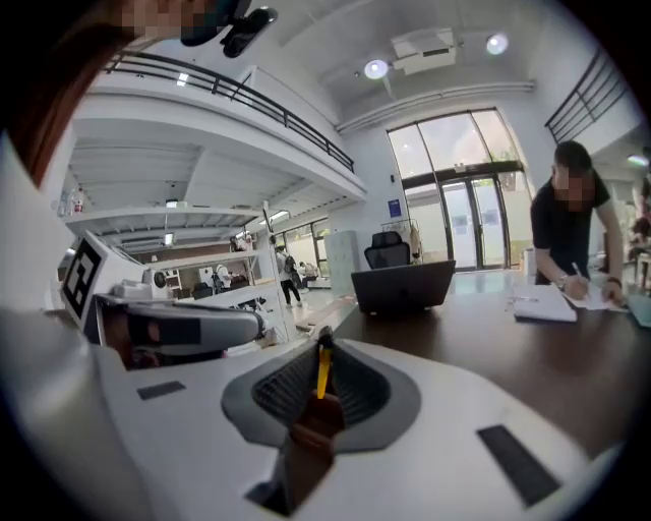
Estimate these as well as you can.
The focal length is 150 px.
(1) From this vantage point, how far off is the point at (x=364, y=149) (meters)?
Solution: 3.75 m.
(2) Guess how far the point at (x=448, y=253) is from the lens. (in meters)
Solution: 3.25 m.
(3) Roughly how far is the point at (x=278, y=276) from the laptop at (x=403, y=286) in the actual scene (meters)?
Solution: 1.43 m.
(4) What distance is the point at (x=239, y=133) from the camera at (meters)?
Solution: 1.20 m.
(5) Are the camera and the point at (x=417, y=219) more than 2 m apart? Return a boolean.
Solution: True
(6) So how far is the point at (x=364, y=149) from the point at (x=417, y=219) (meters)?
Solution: 2.48 m.
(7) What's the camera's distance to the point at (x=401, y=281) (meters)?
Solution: 0.41 m.
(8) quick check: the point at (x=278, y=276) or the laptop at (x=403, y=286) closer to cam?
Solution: The laptop at (x=403, y=286).
